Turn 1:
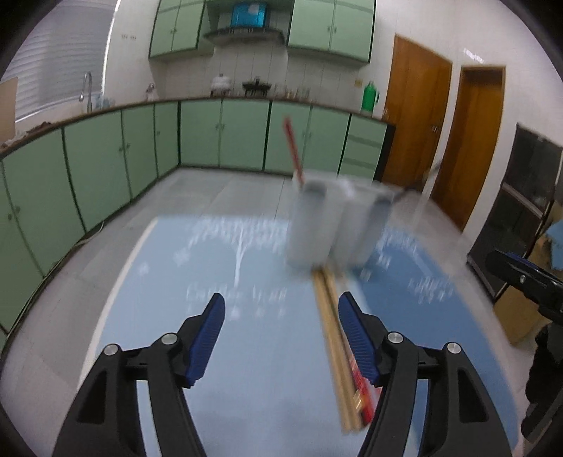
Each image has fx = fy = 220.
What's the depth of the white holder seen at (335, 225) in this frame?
0.9 feet

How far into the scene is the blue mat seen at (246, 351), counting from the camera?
0.7 feet

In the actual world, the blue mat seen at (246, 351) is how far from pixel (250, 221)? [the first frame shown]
0.8 feet

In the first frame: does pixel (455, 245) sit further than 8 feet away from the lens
no

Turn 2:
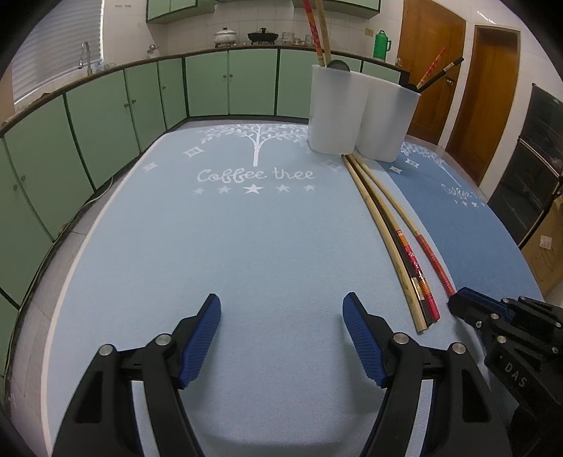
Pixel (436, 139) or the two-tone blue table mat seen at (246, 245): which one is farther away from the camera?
pixel (436, 139)

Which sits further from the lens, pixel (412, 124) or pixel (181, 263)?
pixel (412, 124)

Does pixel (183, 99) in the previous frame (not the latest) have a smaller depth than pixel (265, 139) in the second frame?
no

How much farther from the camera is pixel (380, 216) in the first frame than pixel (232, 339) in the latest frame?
0.5 feet

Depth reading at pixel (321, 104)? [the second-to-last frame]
5.5 feet

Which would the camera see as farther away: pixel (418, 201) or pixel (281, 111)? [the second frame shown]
pixel (281, 111)

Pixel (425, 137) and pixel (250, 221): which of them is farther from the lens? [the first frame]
pixel (425, 137)

